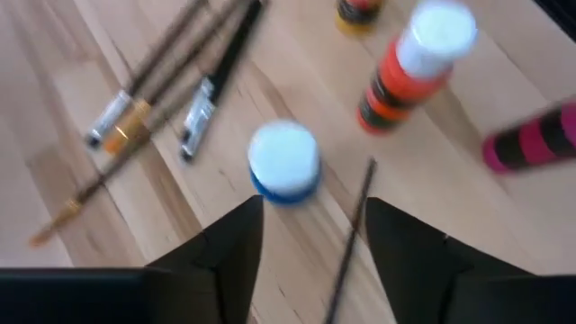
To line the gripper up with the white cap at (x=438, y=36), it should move 5 cm right and 6 cm up.
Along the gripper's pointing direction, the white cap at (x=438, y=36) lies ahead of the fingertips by 4 cm.
